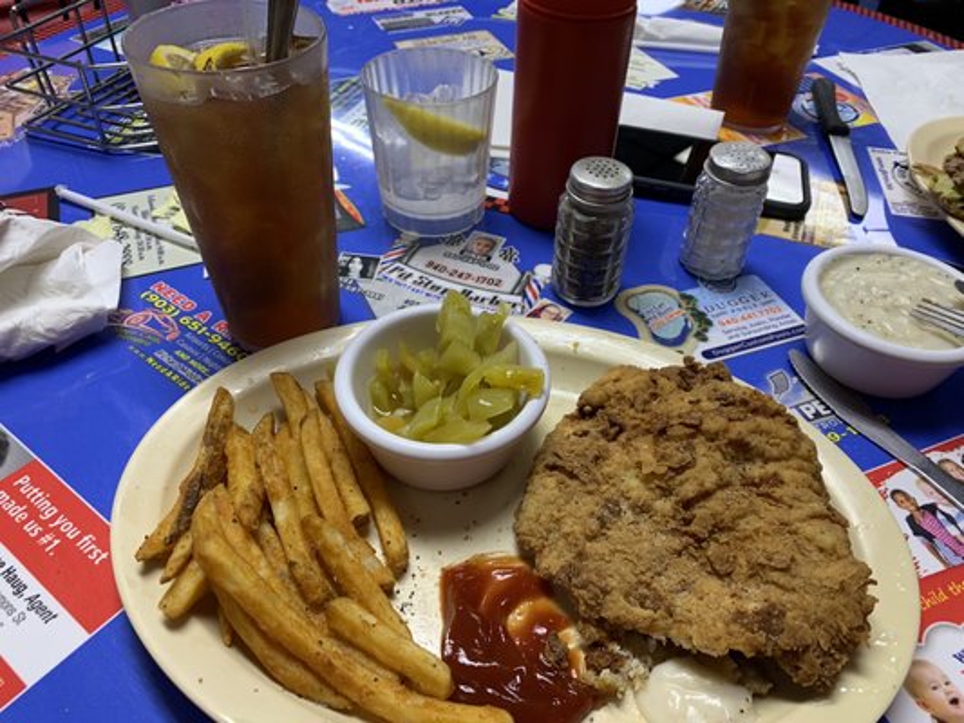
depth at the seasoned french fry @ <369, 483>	0.49 m
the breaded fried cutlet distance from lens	0.46 m
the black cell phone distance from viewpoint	0.70 m
